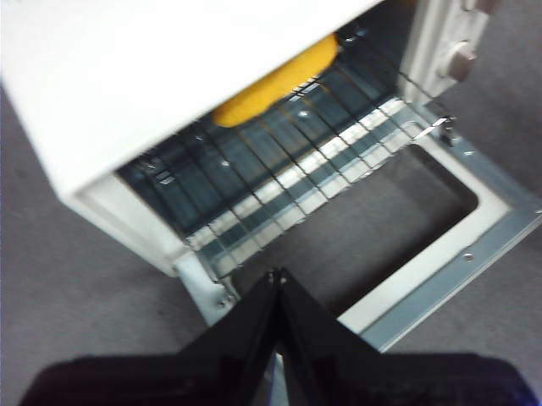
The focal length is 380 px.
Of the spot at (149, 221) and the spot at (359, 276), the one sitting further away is the spot at (359, 276).
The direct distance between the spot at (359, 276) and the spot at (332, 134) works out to 5 inches.
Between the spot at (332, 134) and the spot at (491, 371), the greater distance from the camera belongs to the spot at (332, 134).
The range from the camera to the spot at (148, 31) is 10 inches.
